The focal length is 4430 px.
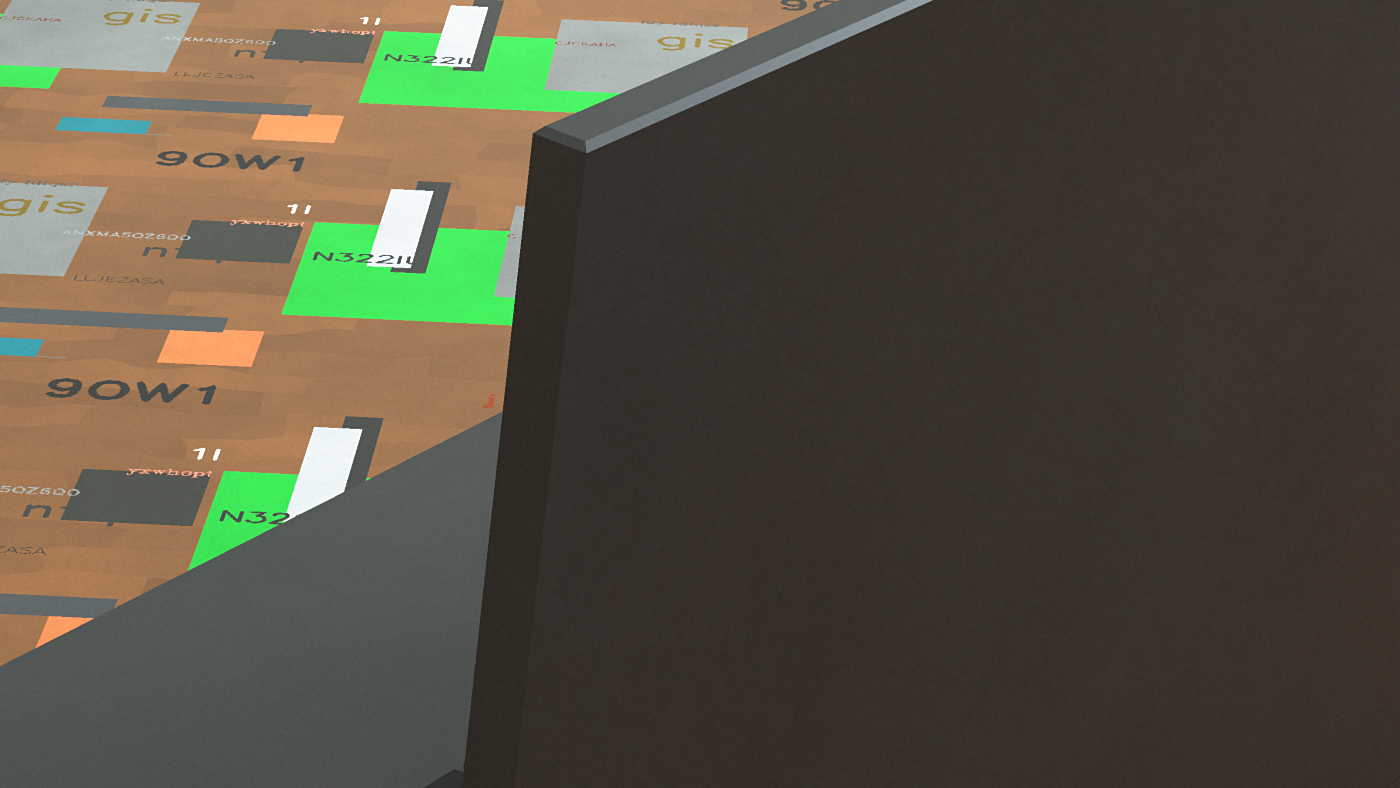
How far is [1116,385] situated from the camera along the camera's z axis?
68.7 cm

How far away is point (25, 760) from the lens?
33.40 inches

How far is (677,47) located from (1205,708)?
57.3cm

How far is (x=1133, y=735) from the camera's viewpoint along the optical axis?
0.743 m

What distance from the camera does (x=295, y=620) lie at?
0.910 meters

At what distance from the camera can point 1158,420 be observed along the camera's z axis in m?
0.706

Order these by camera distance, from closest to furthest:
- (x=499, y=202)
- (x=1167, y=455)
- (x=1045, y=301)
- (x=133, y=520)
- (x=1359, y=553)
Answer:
(x=1045, y=301), (x=1167, y=455), (x=1359, y=553), (x=133, y=520), (x=499, y=202)

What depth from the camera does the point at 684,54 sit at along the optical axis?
1.304 meters

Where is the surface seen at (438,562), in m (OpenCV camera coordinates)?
(-0.055, 0.036, 0.939)

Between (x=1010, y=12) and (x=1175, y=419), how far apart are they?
11.9cm

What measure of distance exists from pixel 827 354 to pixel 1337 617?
9.19 inches

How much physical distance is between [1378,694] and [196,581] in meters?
0.250

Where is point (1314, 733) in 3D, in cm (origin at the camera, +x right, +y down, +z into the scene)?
(11.4, 6.3, 81.8)

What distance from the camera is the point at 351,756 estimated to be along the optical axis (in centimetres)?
85.4

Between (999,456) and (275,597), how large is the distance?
0.294 m

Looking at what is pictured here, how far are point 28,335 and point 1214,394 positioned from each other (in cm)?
43.7

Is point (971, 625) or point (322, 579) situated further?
point (322, 579)

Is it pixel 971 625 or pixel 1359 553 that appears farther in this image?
pixel 1359 553

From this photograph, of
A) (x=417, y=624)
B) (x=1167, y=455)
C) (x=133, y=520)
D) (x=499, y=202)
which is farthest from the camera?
(x=499, y=202)

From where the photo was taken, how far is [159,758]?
33.51 inches

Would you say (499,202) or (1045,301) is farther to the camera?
(499,202)

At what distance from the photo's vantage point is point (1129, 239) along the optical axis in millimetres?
672

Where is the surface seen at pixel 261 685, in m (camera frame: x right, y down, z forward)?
(-0.087, 0.058, 0.882)
